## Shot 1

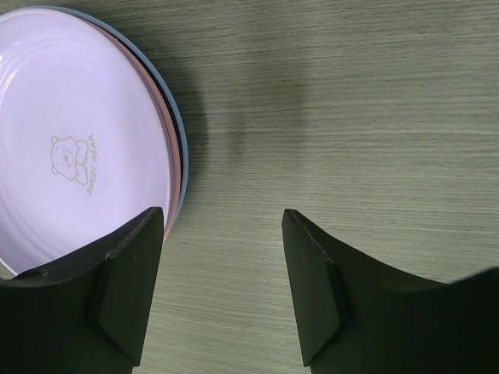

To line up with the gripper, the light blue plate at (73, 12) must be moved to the right in this image.
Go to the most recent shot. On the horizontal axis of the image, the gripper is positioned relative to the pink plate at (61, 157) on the right.
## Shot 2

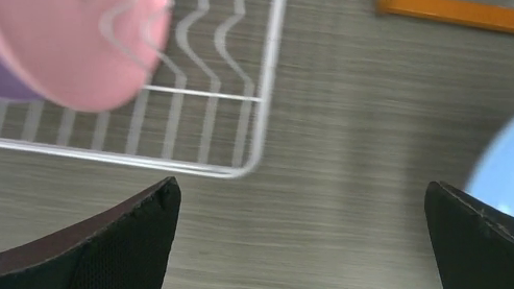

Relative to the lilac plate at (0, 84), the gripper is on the right.
